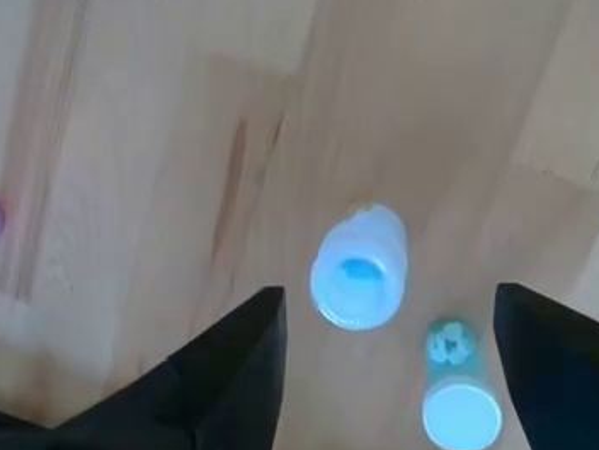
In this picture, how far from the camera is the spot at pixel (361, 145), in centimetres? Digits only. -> 23.2
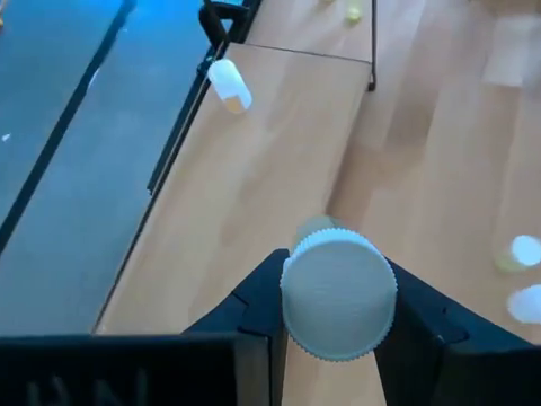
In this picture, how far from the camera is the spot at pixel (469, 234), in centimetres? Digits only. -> 38.3
